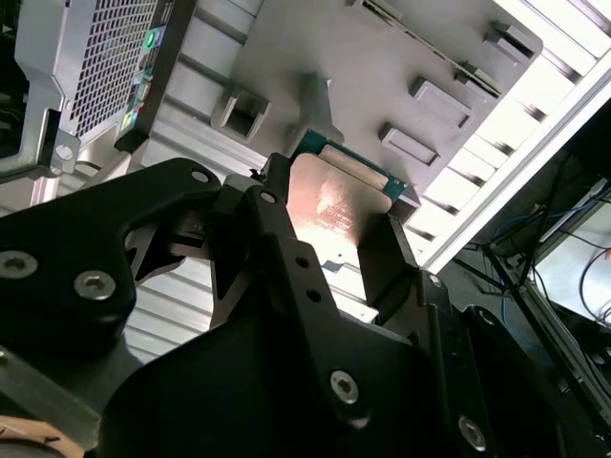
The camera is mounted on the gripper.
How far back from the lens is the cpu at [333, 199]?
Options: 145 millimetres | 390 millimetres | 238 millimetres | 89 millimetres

145 millimetres

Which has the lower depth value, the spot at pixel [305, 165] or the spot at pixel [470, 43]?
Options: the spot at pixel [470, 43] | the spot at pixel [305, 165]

the spot at pixel [305, 165]

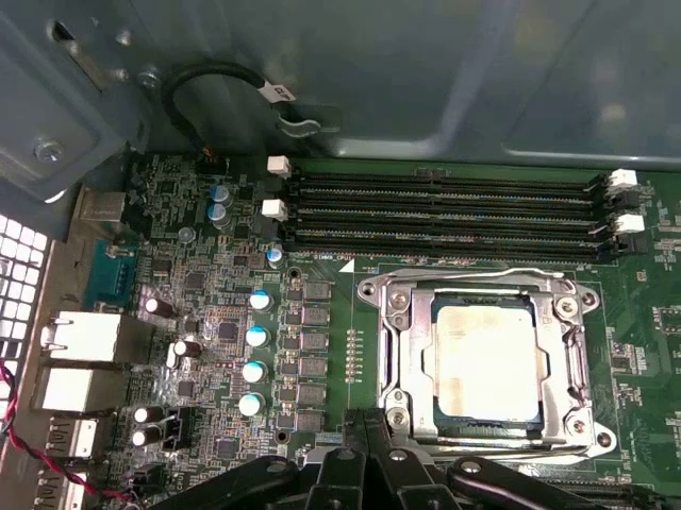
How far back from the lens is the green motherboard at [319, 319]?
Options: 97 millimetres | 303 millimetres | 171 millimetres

171 millimetres

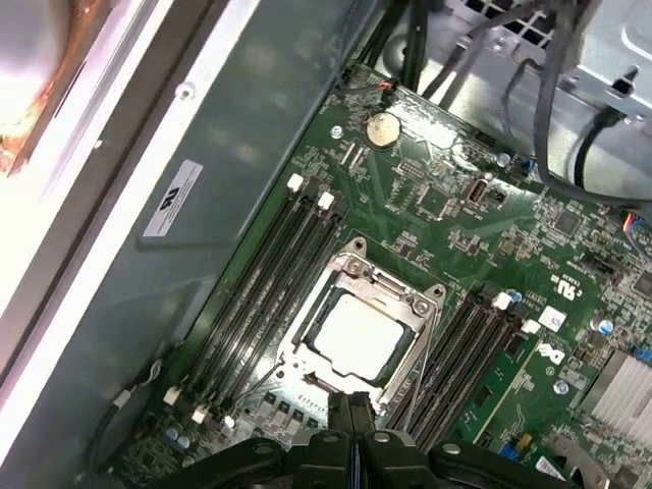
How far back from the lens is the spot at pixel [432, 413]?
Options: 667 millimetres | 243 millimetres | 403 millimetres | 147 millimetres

243 millimetres

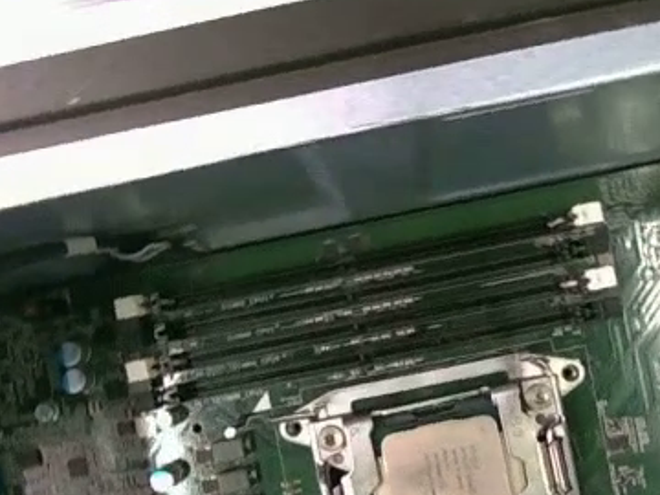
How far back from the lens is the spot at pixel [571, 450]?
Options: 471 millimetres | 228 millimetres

228 millimetres

